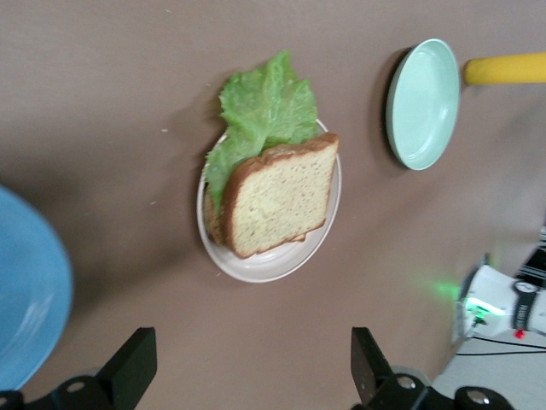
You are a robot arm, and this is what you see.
Left or right of the claw is the bread slice @ [277, 191]? -> right
fingertips to the green lettuce leaf, full move in tool frame pls
Give it in centimeters. -> right 0.3, up 14.6, forward 16.7
What's the forward offset of the bread slice @ [277, 191] from the fingertips along the tool axis? Give it in centimeters. Digits only. -> 17.0
how about the bread slice @ [277, 191], up or down from the gripper's centerline in the gripper cam? -> up
